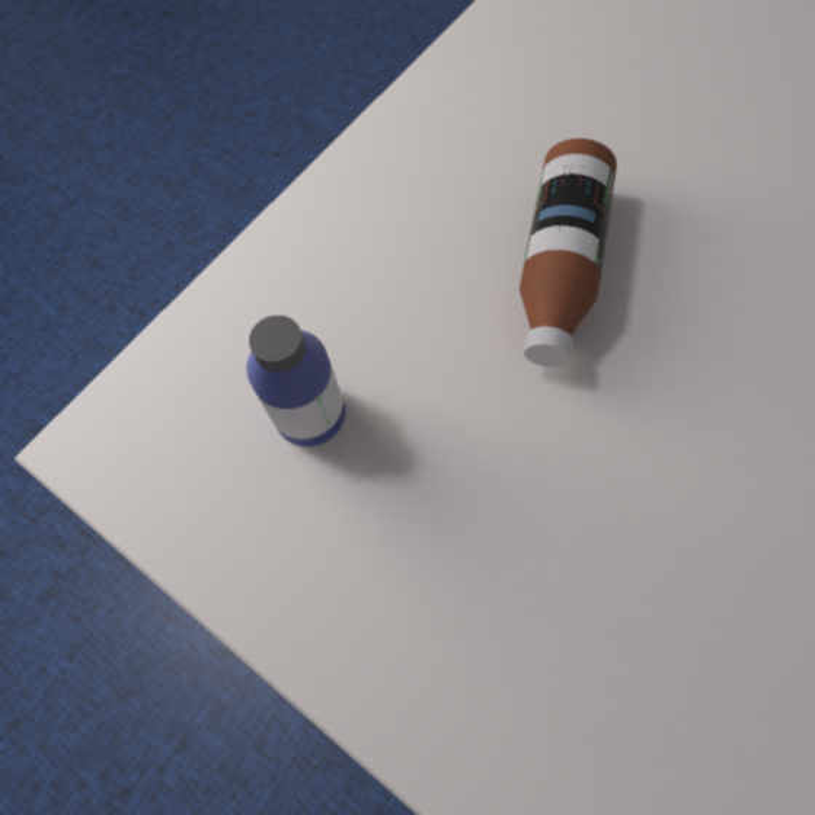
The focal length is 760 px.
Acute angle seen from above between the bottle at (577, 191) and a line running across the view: 77 deg
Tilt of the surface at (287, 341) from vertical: 90 deg
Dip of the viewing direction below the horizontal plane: 65 deg
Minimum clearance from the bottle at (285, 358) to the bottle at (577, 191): 12.3 cm
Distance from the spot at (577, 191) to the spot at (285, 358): 23.8 cm
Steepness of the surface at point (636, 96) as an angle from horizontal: 0 deg
